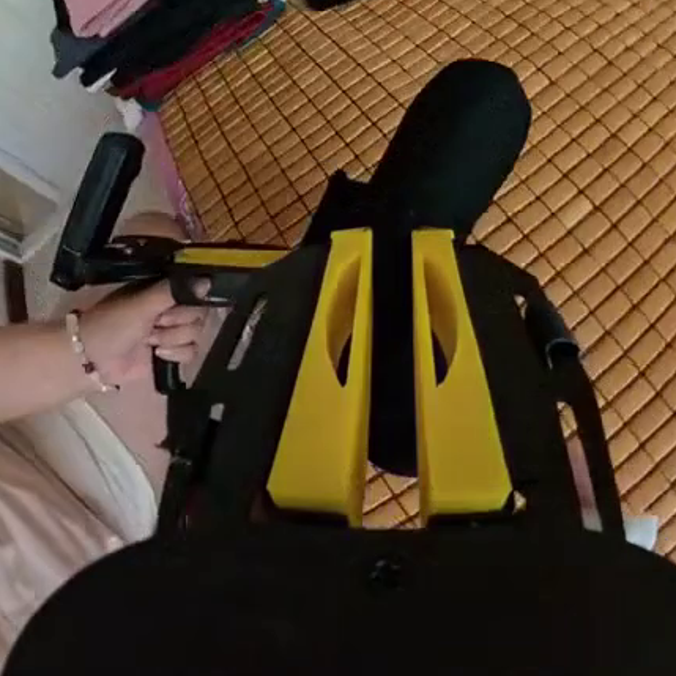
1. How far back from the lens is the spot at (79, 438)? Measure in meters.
0.377
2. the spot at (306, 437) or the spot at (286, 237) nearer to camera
spot at (306, 437)
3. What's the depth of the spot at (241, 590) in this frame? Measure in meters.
0.052
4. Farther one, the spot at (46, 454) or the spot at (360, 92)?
spot at (360, 92)
